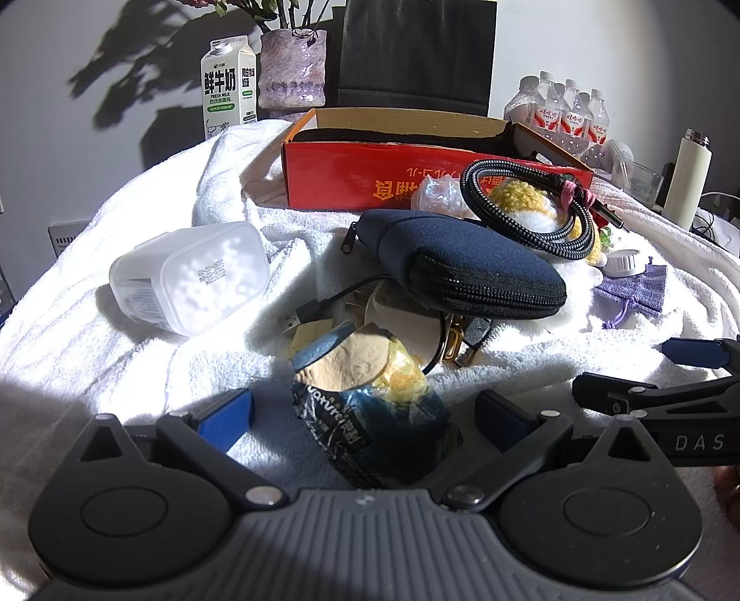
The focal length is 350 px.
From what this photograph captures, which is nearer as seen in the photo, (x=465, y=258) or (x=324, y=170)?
(x=465, y=258)

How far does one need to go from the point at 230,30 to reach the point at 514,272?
28.97 inches

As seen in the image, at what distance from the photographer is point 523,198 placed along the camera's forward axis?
0.646 feet

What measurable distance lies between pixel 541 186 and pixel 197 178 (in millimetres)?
341

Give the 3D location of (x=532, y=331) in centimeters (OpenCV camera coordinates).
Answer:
(9.4, 1.2, 18.1)

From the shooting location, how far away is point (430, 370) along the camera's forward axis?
15.3 centimetres

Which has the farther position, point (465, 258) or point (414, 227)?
point (414, 227)

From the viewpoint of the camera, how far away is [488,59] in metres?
0.422

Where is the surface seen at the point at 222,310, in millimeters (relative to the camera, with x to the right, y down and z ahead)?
(-69, 1, 155)

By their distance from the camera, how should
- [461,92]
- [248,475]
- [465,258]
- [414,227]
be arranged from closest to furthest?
1. [248,475]
2. [465,258]
3. [414,227]
4. [461,92]

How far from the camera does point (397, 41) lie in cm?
43.1

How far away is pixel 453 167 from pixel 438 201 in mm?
58

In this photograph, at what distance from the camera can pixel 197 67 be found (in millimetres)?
529

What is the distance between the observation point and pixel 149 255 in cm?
13.8

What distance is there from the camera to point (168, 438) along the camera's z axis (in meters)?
0.072

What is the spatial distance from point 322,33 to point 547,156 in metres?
0.406

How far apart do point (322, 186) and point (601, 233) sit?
0.266m

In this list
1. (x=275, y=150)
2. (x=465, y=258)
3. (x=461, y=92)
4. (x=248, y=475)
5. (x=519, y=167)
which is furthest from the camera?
(x=461, y=92)

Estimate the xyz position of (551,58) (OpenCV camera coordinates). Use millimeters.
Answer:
(370, -501, 479)

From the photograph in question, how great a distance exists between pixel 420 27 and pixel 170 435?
1.998 ft

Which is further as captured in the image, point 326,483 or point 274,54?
point 274,54

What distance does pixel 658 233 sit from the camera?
0.294 meters

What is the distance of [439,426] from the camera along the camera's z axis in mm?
125
